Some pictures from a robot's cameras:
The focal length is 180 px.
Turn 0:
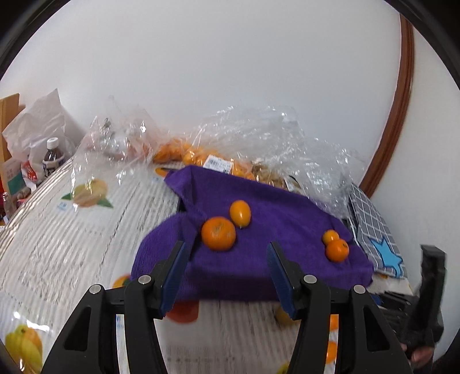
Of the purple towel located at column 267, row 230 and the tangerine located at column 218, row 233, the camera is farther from the purple towel.
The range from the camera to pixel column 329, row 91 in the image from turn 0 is 40 cm.
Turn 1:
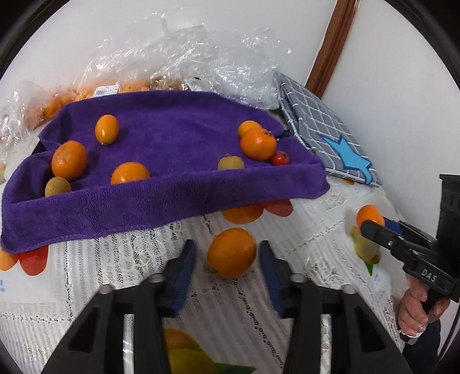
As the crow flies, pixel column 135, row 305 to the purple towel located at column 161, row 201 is 8 cm.
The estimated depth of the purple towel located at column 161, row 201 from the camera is 12 cm.
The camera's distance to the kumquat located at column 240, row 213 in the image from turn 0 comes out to 25 cm.
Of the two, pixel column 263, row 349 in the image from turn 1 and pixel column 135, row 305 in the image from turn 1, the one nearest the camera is pixel column 135, row 305 in the image from turn 1.
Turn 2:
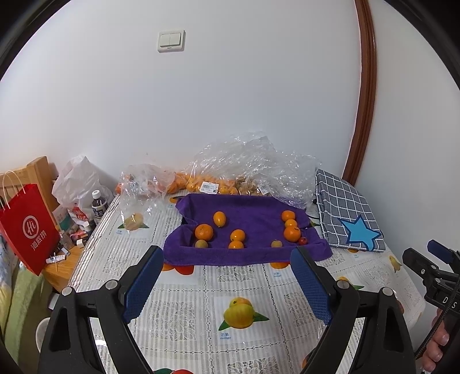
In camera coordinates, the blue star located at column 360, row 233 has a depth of 42 cm.
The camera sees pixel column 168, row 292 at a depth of 28 cm.
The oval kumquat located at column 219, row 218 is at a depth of 43 cm.
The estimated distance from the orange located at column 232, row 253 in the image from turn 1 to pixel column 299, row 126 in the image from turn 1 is 28 cm.
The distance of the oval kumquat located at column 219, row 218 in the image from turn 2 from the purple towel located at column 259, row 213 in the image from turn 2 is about 13 cm.
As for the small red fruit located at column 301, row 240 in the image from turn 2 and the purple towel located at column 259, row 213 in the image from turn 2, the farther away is the purple towel.
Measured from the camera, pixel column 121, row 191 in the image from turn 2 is 43 cm away.
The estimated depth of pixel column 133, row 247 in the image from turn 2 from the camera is 36 cm.
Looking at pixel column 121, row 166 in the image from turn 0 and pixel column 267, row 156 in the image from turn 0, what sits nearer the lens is pixel column 121, row 166 in the image from turn 0.
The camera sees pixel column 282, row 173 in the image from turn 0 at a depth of 40 cm.
